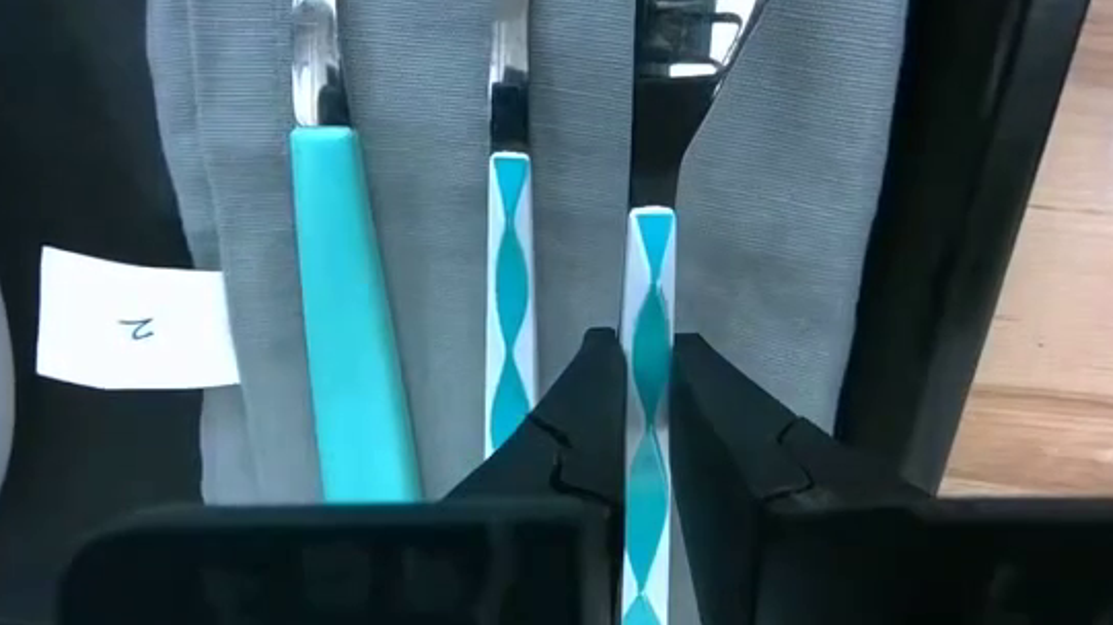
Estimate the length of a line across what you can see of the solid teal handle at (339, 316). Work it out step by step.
Real span ≈ 1.5 cm
Edges: (305, 321), (386, 310)
Span in the image = √((386 - 305)² + (321 - 310)²) = 82 px
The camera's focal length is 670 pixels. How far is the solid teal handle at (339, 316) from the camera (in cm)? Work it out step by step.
Distance from the camera = focal length · real span / span in the image = 670 · 1.5 / 82 = 12.3 cm
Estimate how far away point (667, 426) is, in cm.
9.9
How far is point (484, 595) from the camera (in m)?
0.035
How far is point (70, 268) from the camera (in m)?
0.123
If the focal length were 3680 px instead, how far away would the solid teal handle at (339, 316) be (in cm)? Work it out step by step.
Distance from the camera = focal length · real span / span in the image = 3680 · 1.5 / 82 = 67.3 cm
